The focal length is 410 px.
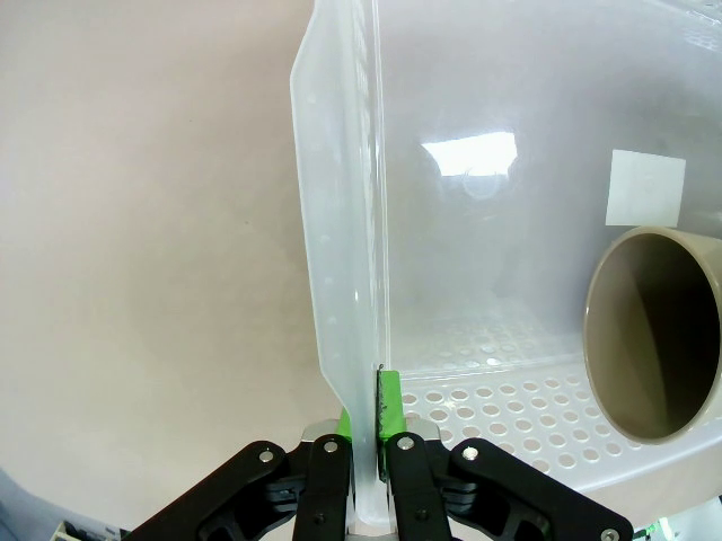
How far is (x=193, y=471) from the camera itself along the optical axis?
0.833 ft

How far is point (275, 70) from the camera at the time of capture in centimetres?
15.3

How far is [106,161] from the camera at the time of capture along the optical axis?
170mm

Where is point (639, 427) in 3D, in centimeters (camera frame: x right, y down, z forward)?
(13.1, 7.1, 15.1)

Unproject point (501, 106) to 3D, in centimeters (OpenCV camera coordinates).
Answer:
(6.6, -7.9, 17.1)

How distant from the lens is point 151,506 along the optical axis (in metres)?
0.284

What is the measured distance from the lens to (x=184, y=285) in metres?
0.194

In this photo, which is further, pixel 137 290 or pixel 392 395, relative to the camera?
pixel 137 290

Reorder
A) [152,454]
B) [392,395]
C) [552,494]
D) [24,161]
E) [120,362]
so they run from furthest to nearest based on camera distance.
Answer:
[152,454] > [120,362] > [24,161] > [392,395] > [552,494]

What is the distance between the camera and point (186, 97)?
15.7 centimetres

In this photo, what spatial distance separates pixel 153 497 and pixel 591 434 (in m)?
0.325

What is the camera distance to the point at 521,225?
193 millimetres

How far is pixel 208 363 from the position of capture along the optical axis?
213 millimetres

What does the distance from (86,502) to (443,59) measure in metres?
0.473

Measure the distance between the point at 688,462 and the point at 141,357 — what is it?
42.7 cm

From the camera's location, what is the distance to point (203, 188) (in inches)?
6.85

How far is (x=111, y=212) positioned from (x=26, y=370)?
0.174 meters

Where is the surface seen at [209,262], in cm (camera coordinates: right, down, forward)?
(-7.3, -0.7, 18.8)

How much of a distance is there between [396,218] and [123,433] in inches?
9.48

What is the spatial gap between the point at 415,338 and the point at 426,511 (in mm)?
144

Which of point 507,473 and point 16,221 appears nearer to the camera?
point 507,473

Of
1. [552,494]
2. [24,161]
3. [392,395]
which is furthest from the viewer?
[24,161]

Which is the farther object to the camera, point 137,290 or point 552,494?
point 137,290
